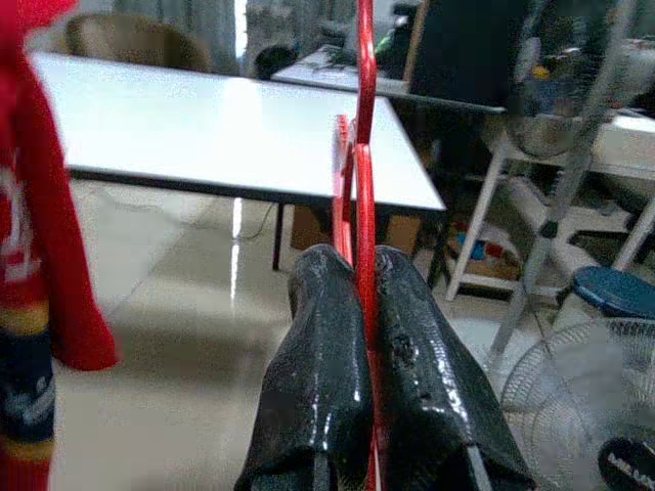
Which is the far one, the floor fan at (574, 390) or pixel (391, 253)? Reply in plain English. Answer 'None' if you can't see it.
I think the floor fan at (574, 390).
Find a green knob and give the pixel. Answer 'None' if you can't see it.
None
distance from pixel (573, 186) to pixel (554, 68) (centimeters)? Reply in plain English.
About 26.7 centimeters apart.
